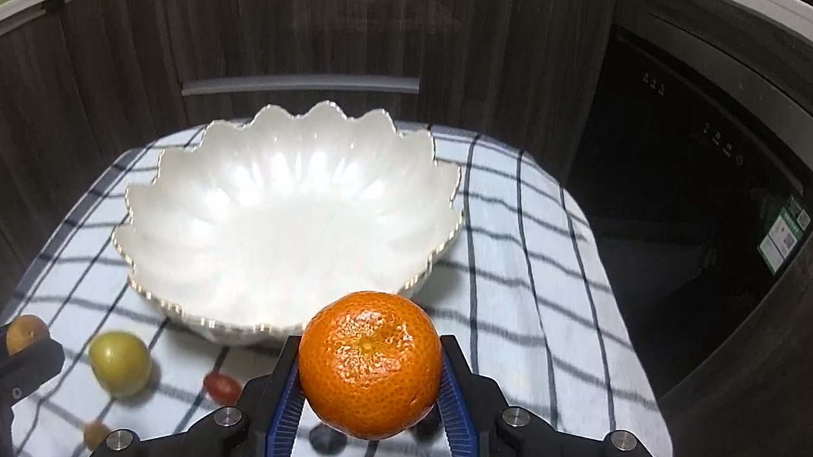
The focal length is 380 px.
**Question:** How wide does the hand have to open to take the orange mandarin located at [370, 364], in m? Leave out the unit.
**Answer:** 0.039

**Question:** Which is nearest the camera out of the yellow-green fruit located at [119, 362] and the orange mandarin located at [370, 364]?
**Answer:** orange mandarin

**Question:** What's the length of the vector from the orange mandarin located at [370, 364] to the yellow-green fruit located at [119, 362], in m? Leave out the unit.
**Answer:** 0.198

